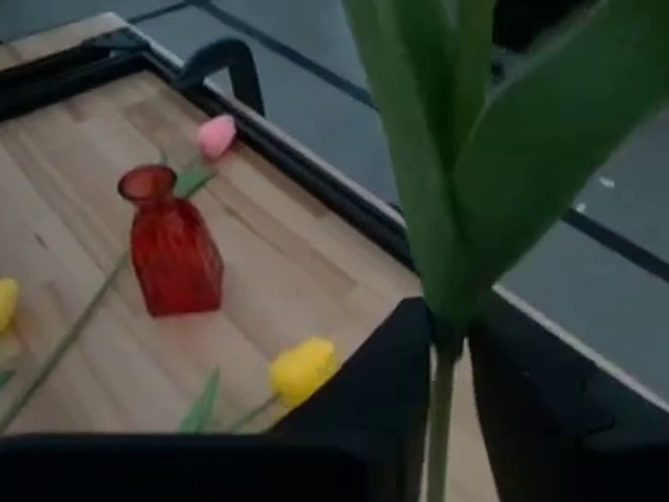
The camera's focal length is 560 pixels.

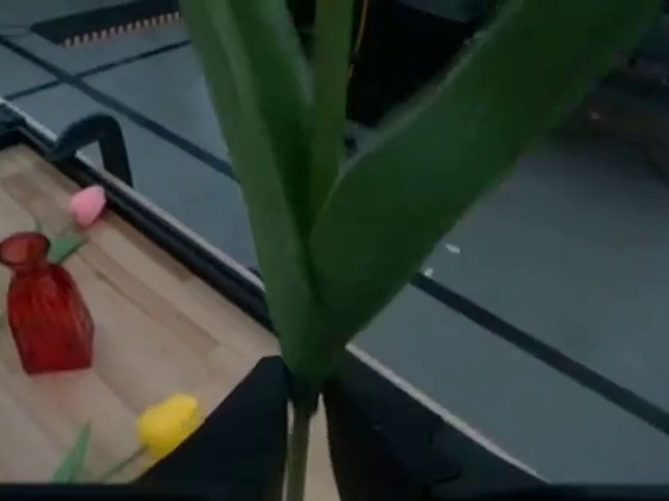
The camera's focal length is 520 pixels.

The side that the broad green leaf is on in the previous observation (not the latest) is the right.
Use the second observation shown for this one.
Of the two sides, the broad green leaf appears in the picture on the right.
